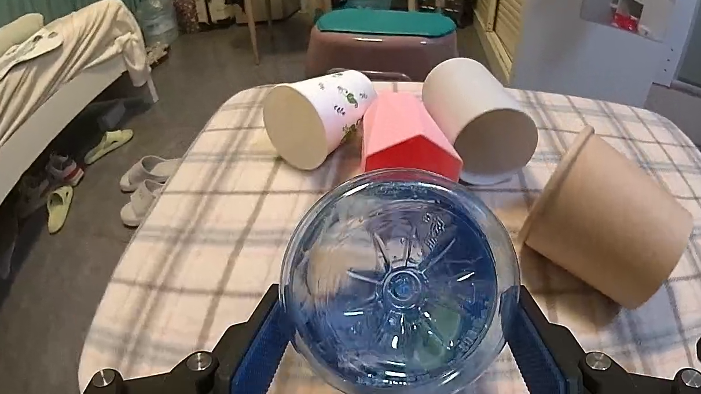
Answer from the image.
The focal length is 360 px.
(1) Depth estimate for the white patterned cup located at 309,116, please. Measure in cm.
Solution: 24.8cm.
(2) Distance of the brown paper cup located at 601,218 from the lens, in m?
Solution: 0.164m.
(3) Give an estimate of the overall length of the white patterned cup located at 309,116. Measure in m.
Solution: 0.089m.
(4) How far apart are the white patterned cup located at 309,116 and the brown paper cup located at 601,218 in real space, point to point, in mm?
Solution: 202mm.
